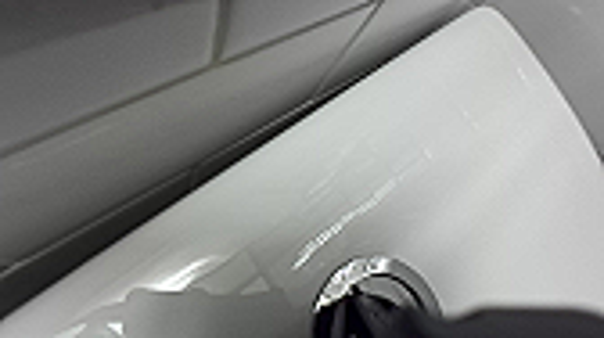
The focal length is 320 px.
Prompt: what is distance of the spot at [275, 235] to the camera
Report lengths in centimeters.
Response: Approximately 13.5 cm.

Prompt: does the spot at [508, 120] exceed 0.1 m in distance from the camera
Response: Yep.

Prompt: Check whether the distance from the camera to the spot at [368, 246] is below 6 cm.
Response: Nope.

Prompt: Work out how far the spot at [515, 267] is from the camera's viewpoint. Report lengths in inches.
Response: Approximately 6.2 in.

